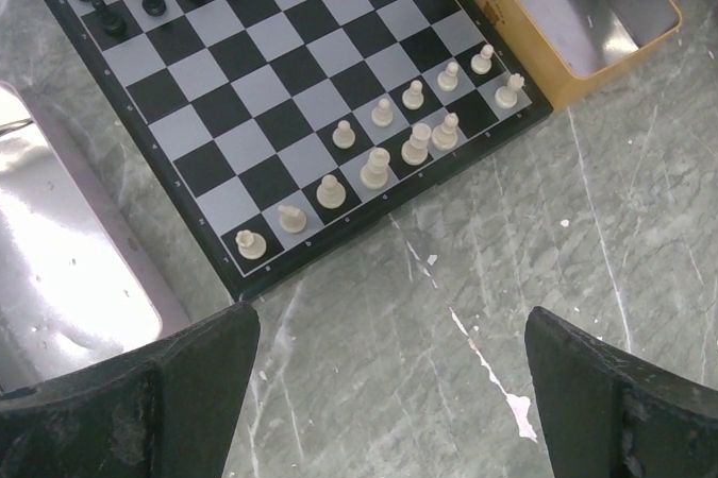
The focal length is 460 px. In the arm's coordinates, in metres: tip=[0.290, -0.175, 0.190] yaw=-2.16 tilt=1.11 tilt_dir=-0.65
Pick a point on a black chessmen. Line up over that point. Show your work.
Black chessmen: at (113, 23)
Spot straight below the gripper: (363, 338)
Error right in the picture ≈ -0.188 m
Error up in the picture ≈ 0.216 m
Picture right, in the arm's axes = (cos(yaw), sin(yaw)) = (cos(-2.16), sin(-2.16)) = (-0.556, -0.831)
Picture up, in the arm's axes = (-sin(yaw), cos(yaw)) = (0.831, -0.556)
Move = error right × picture right + error up × picture up = -0.188 × (-0.556, -0.831) + 0.216 × (0.831, -0.556) = (0.284, 0.036) m
Goal = tip + move = (0.290, -0.175) + (0.284, 0.036) = (0.574, -0.139) m
Length of the move = √(0.284² + 0.036²) = 0.286 m
Lined up to begin with (within 0.02 m)? 0.286 ≥ 0.02, so no
